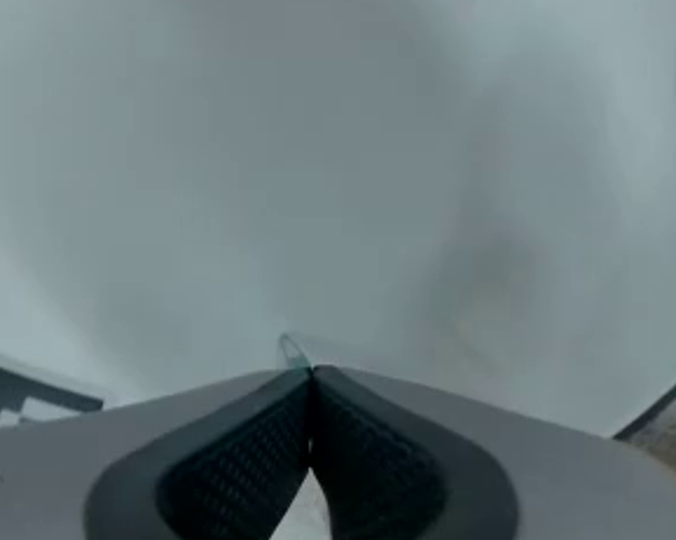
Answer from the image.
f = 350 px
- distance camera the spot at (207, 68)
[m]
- About 0.229 m.
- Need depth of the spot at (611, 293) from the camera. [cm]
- About 41.9 cm.
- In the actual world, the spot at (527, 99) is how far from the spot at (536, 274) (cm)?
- About 19.2 cm.
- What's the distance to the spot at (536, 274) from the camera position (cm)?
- About 37.6 cm.
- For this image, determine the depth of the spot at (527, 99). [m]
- About 0.283 m.
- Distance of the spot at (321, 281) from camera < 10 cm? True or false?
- False.
